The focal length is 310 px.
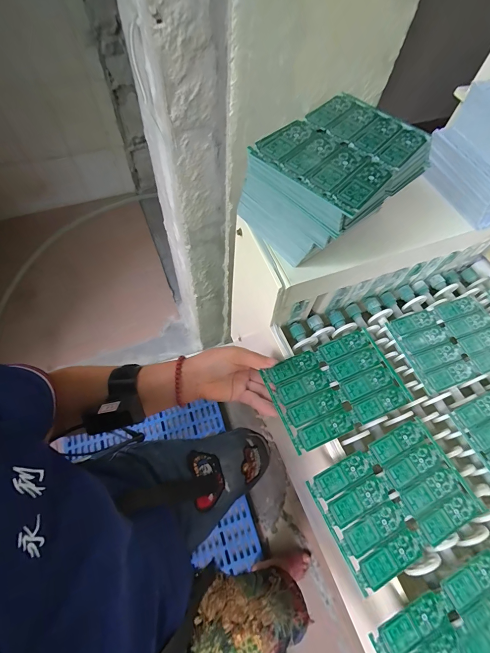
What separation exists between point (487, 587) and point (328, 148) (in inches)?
19.27

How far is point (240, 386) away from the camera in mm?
426

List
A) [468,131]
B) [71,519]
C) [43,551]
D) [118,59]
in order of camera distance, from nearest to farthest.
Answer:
[43,551]
[71,519]
[468,131]
[118,59]

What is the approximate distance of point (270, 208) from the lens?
36.0 cm

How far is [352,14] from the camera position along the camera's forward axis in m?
0.500

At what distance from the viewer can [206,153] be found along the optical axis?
0.639m

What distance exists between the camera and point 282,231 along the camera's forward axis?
1.227 feet

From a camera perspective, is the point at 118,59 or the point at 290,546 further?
the point at 118,59

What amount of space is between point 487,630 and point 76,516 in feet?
1.363

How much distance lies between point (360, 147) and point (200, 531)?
60.8 cm

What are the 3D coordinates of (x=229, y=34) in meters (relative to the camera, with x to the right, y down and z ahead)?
(-0.024, -0.441, 0.465)

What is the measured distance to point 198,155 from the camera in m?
0.640

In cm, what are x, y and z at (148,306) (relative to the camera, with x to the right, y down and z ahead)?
(-60.3, -12.3, 192.2)

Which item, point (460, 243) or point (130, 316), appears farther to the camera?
point (130, 316)

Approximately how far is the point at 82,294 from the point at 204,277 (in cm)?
116.9

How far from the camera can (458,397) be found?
44.6 centimetres

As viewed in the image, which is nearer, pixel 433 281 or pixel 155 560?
pixel 155 560

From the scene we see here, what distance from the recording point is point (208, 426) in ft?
2.213

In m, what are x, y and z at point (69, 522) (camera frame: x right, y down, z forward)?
(-0.141, 0.158, 0.247)

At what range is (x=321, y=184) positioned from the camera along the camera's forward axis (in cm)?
28.4

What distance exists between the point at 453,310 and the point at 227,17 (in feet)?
1.844

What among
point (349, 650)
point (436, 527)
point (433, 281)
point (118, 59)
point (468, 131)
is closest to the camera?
point (436, 527)

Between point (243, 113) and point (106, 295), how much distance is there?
1.543m
